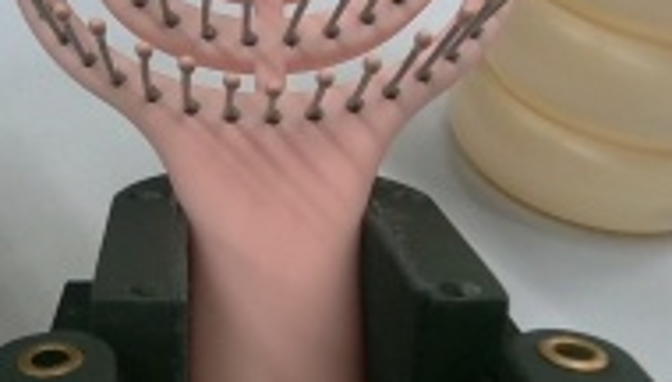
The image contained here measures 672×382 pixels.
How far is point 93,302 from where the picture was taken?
7.5 centimetres

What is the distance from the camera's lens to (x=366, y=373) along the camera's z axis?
0.320 feet

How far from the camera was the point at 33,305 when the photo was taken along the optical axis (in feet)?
0.662

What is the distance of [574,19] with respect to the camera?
0.229 metres

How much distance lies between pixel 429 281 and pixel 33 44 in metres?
0.268

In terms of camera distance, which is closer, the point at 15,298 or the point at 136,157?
the point at 15,298

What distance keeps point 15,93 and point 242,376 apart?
22.2 cm

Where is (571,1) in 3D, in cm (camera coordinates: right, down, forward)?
(6.2, -5.0, 22.5)

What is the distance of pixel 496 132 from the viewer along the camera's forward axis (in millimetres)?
259

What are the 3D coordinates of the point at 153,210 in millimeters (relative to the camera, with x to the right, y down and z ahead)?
(-24, 2, 98)

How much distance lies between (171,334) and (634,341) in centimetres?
18.7

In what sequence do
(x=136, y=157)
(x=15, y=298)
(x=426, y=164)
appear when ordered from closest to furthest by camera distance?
(x=15, y=298), (x=136, y=157), (x=426, y=164)

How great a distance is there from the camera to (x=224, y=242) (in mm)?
95

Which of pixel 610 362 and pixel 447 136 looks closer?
pixel 610 362

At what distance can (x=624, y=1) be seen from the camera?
214 mm

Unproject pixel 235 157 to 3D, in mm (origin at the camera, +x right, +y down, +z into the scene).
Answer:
(-13, -4, 97)

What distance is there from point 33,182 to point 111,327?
183 millimetres

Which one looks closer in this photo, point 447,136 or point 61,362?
point 61,362

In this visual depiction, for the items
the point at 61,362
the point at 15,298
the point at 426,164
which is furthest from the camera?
the point at 426,164

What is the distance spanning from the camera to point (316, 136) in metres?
0.099

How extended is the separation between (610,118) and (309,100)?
15.5 centimetres

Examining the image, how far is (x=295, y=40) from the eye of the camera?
0.098 m
